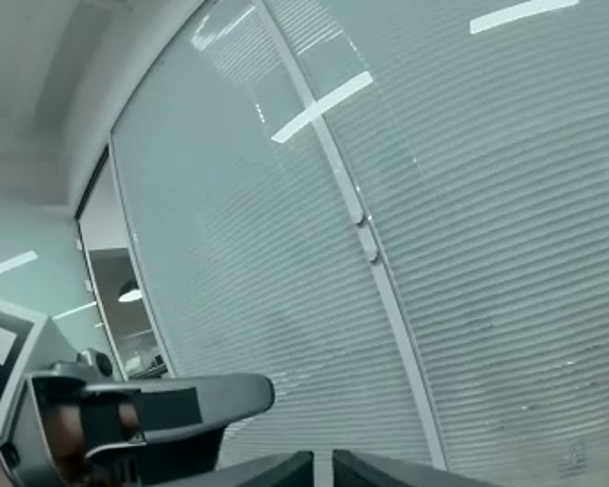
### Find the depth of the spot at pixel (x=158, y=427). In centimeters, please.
10.3 cm

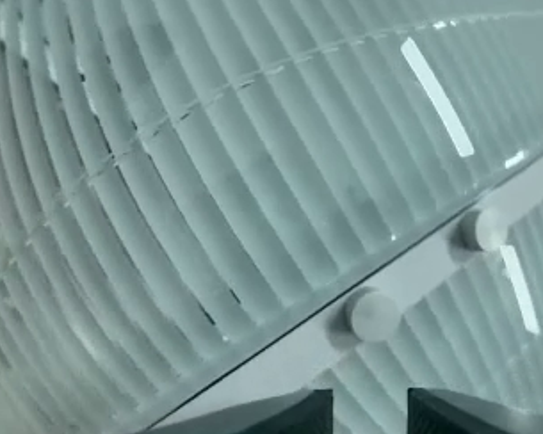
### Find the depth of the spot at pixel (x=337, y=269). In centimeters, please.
17.0 cm

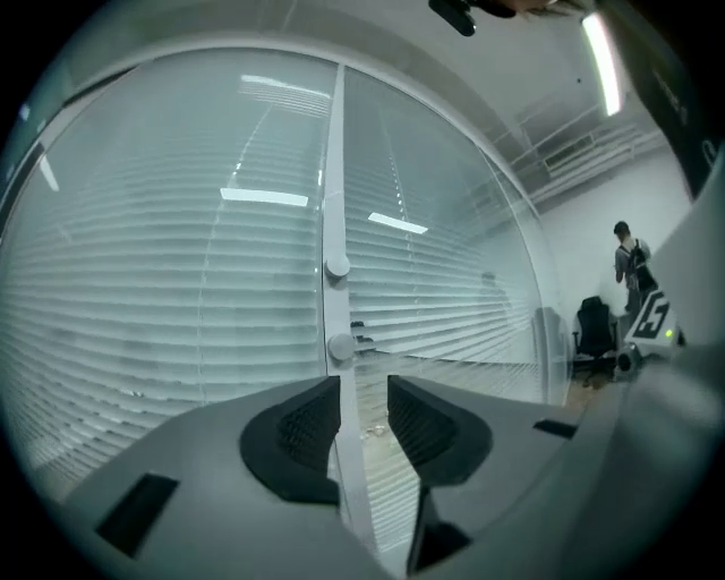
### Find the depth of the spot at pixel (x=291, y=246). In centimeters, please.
23.0 cm

